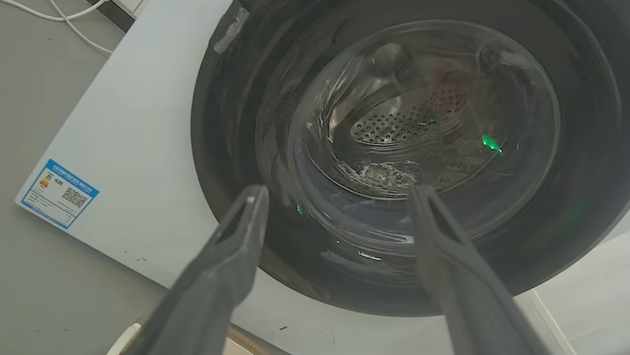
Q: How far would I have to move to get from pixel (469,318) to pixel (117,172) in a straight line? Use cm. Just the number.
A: 50.6
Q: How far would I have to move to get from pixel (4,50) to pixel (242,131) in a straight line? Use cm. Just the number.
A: 62.9
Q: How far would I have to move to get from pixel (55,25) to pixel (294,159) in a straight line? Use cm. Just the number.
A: 75.5
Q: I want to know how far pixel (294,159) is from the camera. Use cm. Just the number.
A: 43.0
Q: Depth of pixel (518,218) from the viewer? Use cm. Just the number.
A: 43.8
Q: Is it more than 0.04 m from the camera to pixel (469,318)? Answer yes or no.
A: Yes
